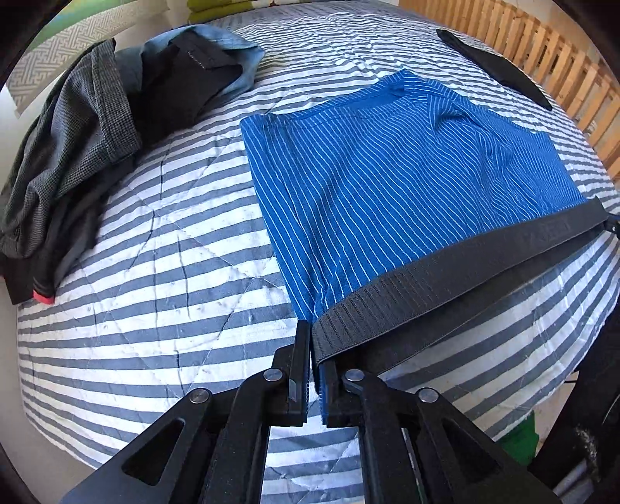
Operator: Point (369,251) and point (264,161): which of them is farther from the lens?
Robot: point (264,161)
Operator: How much is the distance from point (114,204) to point (273,174) (cm)? Number only.
Robot: 19.4
Operator: Point (422,73) — depth (cm)? Number only.
Robot: 24.6
Operator: So which is further, point (361,73) or point (273,174)?
Robot: point (361,73)
Operator: Next, the distance between point (422,73) and point (369,251). Use cm. Number only.
Robot: 32.3
Operator: I'd like to know the distance between point (361,73) and point (445,294). Use cm. Number only.
Robot: 30.7
Operator: Which is nearer to the camera, would you say: point (114,204) or point (445,294)?
Robot: point (445,294)
